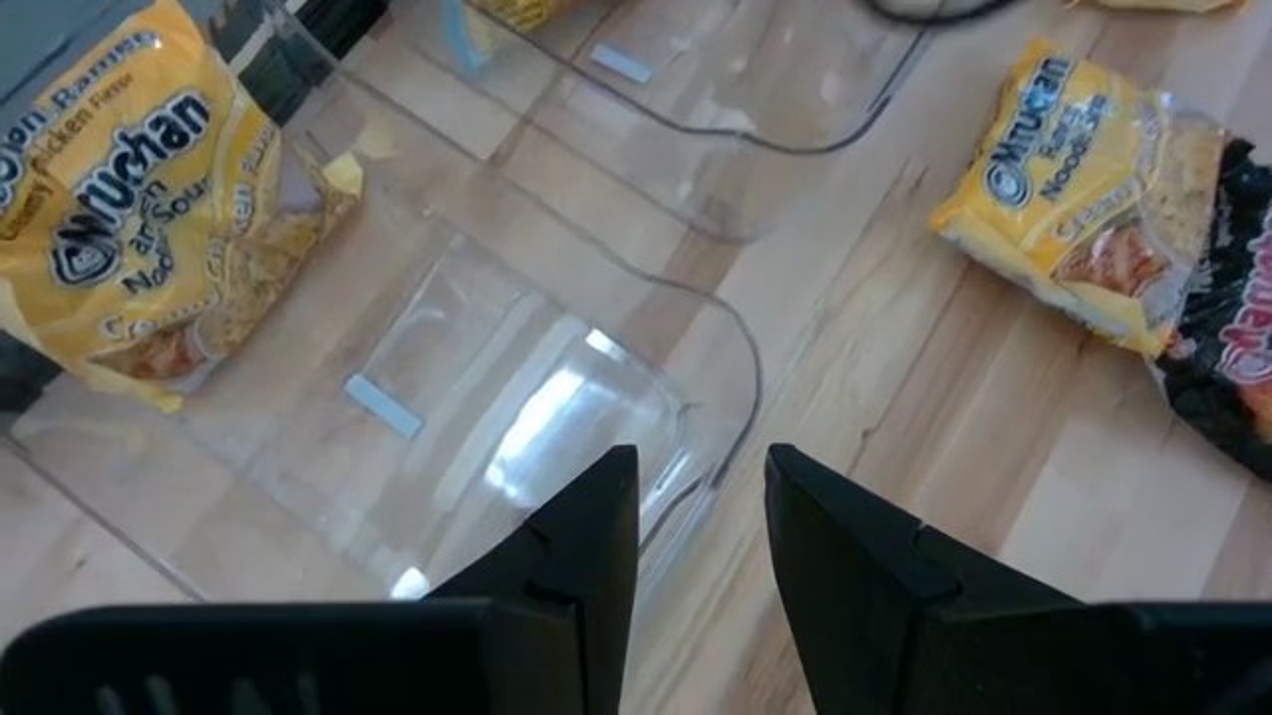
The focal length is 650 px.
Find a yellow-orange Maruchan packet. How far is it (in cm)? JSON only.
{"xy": [169, 211], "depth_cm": 22.5}
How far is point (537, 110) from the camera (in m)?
0.331
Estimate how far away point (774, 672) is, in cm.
27.6
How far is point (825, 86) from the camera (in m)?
0.340
